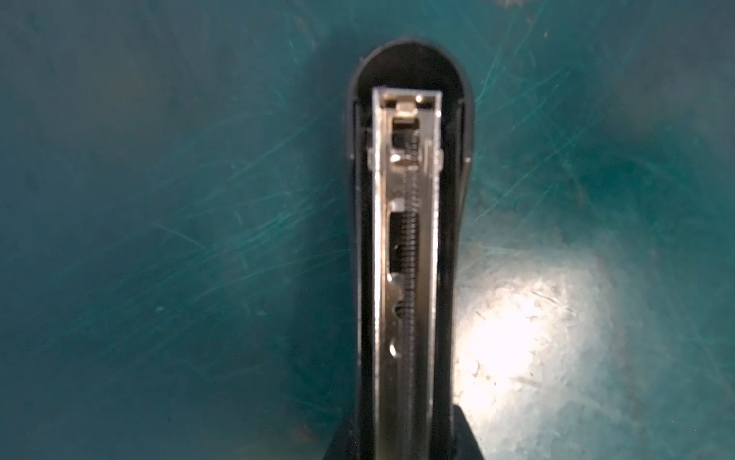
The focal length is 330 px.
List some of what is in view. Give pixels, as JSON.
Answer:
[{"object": "spring", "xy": [410, 239]}]

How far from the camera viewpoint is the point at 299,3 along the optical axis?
8.8 cm

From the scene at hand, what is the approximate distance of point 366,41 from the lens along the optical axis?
8.9 centimetres

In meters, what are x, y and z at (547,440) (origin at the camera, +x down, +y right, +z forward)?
(0.062, 0.057, 0.098)

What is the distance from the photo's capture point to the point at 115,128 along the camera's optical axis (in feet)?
0.297

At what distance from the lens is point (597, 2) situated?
0.287 ft

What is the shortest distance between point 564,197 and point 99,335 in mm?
135

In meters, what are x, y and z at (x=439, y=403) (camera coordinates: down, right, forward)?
(0.038, 0.017, 0.075)

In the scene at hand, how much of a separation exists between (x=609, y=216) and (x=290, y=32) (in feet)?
0.340

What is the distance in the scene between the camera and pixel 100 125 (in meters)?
0.090

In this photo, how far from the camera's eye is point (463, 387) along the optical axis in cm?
9.6

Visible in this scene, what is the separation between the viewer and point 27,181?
3.61 inches

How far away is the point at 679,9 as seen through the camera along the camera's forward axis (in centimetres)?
8.7

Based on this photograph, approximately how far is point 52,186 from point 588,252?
14.8 cm
